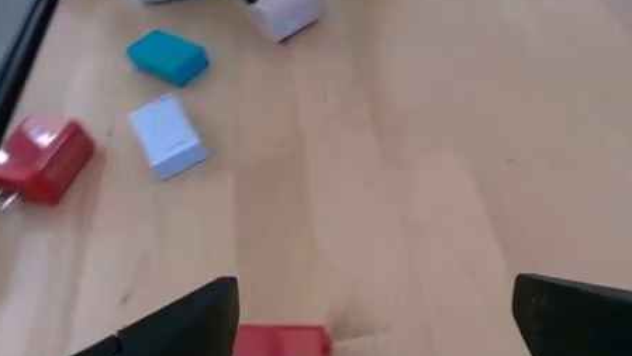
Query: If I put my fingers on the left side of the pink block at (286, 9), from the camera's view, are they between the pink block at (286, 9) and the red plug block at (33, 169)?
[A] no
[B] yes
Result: B
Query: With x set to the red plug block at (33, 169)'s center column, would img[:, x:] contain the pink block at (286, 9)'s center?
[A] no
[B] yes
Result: B
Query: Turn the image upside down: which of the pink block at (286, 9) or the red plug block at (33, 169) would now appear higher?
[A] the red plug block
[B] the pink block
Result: A
